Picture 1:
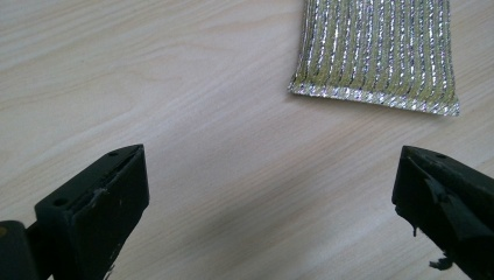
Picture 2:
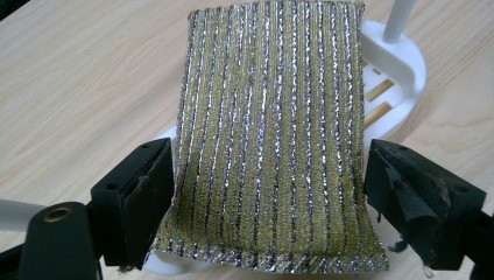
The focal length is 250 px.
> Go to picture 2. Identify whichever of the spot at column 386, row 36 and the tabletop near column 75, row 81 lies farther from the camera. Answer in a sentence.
Between the spot at column 386, row 36 and the tabletop near column 75, row 81, the one lying at greater depth is the tabletop near column 75, row 81.
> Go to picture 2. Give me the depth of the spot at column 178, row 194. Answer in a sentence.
The spot at column 178, row 194 is at a depth of 0.097 meters.
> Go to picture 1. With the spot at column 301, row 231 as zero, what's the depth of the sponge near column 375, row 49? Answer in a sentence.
The additional distance from the camera to the sponge near column 375, row 49, beyond the spot at column 301, row 231, is 0.021 meters.
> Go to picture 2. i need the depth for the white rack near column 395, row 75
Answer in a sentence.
The depth of the white rack near column 395, row 75 is 0.128 meters.
